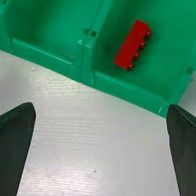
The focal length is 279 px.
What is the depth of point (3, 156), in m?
0.106
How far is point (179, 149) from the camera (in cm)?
12.2
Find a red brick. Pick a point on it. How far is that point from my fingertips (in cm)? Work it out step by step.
Where the fingertips would meet: at (99, 110), depth ≈ 14.9 cm
Red brick: at (132, 45), depth ≈ 34.6 cm
Ahead = object depth - fingertip depth = 34.6 - 14.9 = 19.7 cm
Right of the fingertips ≈ 3.3 cm
Down from the fingertips ≈ -5.7 cm
Distance = √(ahead² + right² + down²) = √(19.7² + 3.3² + (-5.7)²) = 20.8 cm
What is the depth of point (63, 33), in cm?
39.7
